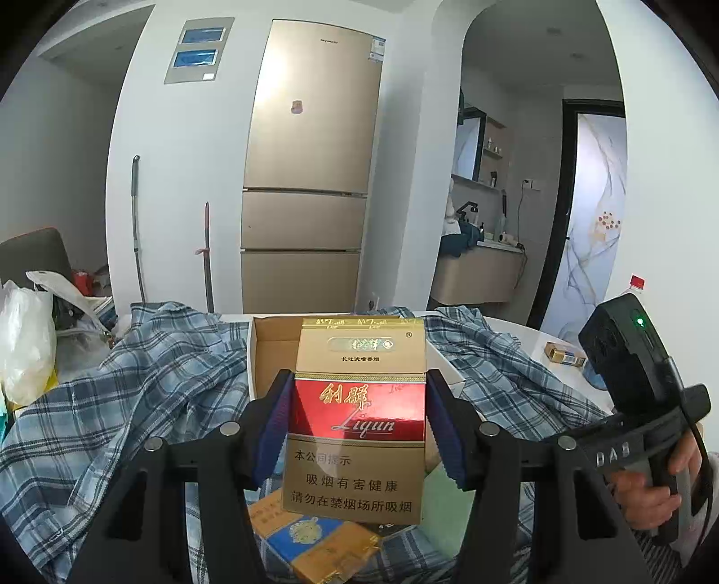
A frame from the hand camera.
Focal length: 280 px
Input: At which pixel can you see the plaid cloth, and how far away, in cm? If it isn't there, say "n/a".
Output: (135,404), 18.4 centimeters
